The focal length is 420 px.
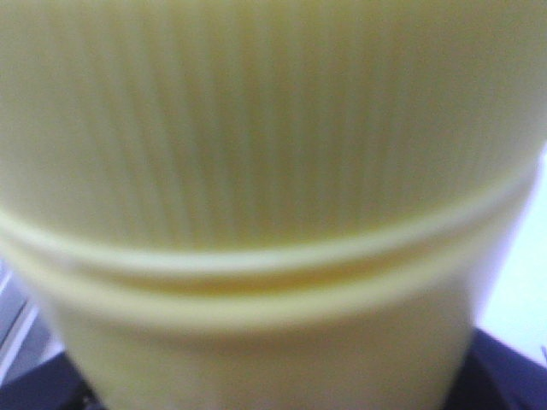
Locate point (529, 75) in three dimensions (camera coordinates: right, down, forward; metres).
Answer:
(0.086, -0.040, 0.141)

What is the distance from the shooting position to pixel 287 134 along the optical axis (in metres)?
0.117

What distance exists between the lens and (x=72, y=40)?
0.087 metres

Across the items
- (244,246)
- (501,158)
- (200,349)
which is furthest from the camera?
(501,158)

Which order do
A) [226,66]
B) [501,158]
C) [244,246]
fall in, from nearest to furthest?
1. [226,66]
2. [244,246]
3. [501,158]

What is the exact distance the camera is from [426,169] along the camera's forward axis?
0.150 metres

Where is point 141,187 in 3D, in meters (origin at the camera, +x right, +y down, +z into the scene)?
(-0.041, -0.002, 0.133)

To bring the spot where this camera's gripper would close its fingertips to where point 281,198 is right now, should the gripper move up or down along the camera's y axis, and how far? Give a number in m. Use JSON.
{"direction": "up", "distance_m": 0.031}

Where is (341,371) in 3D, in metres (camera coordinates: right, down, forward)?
(0.018, 0.045, 0.107)

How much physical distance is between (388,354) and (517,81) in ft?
0.326

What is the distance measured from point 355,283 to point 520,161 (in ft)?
0.363

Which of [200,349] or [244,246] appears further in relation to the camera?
[244,246]

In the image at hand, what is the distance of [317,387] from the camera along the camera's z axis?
0.339 ft

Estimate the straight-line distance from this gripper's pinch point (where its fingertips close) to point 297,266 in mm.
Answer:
26

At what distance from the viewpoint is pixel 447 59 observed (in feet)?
0.388

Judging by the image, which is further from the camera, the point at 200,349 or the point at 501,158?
the point at 501,158

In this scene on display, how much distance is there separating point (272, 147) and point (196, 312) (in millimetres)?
51

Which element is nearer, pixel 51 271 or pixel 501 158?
pixel 51 271

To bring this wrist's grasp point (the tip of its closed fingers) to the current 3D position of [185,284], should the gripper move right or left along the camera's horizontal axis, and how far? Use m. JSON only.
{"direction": "left", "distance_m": 0.031}

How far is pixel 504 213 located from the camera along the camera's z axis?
0.212 m

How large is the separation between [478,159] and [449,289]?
0.174ft

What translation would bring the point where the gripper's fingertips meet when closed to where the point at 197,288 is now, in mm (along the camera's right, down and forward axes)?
(-27, -2, 19)

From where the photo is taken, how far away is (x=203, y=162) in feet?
0.413

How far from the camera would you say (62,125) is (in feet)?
0.399

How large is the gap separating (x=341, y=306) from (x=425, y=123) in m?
0.062

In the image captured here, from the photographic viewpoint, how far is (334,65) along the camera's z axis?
0.356ft

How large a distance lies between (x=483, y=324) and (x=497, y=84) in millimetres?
108
